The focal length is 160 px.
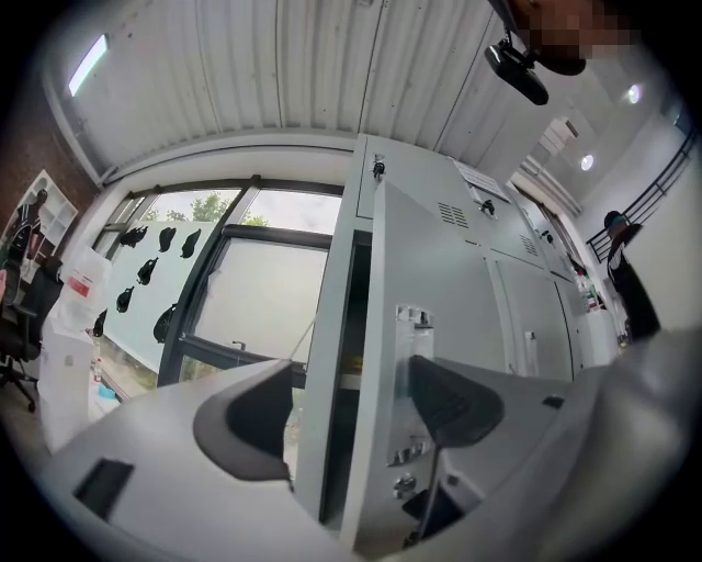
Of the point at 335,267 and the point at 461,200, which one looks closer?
the point at 335,267

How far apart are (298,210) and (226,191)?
89.0 centimetres

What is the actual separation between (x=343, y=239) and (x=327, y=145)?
148.6 cm

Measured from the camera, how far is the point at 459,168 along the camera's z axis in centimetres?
44.9

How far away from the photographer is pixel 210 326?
0.796m

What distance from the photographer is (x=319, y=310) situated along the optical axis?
19.2cm

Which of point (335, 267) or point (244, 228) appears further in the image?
point (244, 228)

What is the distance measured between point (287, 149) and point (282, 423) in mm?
1727

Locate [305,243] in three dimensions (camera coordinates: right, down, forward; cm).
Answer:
(-32.6, -26.7, 111.1)

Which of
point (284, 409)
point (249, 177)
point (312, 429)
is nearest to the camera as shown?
point (284, 409)

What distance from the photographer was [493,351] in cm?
14.6

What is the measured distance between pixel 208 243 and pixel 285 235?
0.568 m

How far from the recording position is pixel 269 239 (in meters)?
1.093

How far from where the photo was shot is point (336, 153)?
1.203 metres

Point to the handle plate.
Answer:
(415, 328)

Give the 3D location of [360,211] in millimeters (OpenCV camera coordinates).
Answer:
(14, -122, 275)

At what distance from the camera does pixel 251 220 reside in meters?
1.224

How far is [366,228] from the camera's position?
259 millimetres

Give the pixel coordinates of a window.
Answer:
[253,295]
